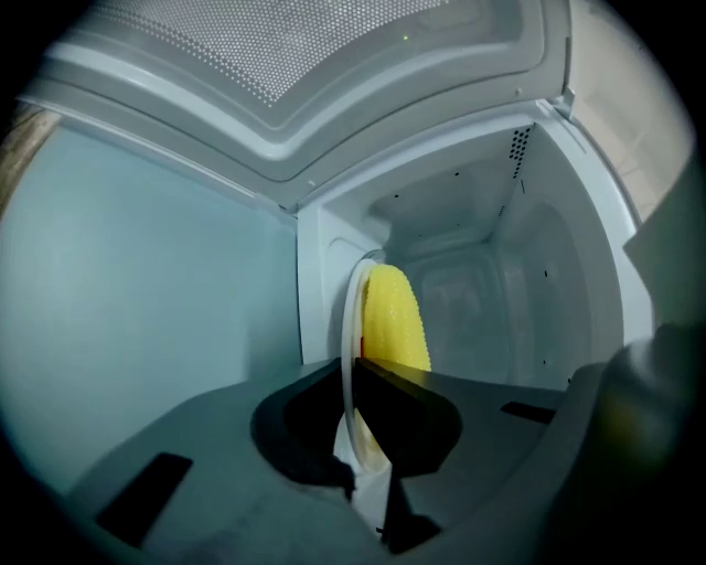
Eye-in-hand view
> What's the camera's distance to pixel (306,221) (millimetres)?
143 millimetres
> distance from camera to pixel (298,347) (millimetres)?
133 millimetres
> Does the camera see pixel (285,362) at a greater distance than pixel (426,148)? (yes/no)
yes
